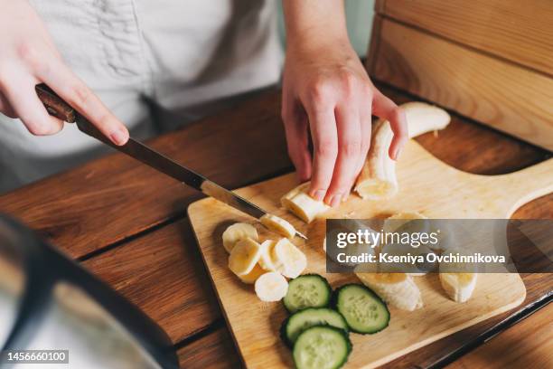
<question>What's the range from the camera to the banana at (379,146)? Reply in plain English.</question>
<answer>The camera is 60.6 centimetres from the banana at (379,146).</answer>
<question>Compute the depth of the knife in camera coordinates. Reply in plain English.</question>
<answer>Around 53.9 centimetres.</answer>
<question>Where along the depth axis is the cucumber slice at (309,322), counting from the camera? Reply in plain English.</question>
<answer>It's roughly 49.3 centimetres from the lens.</answer>
<question>Please determine whether the spot at pixel (399,76) is closer to the camera than the spot at pixel (346,245). Return a boolean.</question>
<answer>false</answer>
<question>Tell me the distance from the viewpoint to the spot at pixel (168,144). Reply in plain English.</question>
<answer>Close to 64.0 centimetres.</answer>
<question>Distance from camera to the spot at pixel (42,309): does it exceed 21 centimetres? Return a boolean.</question>
<answer>true</answer>
<question>Tell me the distance between the knife at (149,156) and the banana at (379,146). Reply in plain English.</question>
<answer>Looks like 20.4 centimetres.</answer>
<question>What is the distance between the cucumber slice at (309,322) and the spot at pixel (42,309), measured point to point? Reply in plain English.</question>
<answer>roughly 19.6 centimetres</answer>
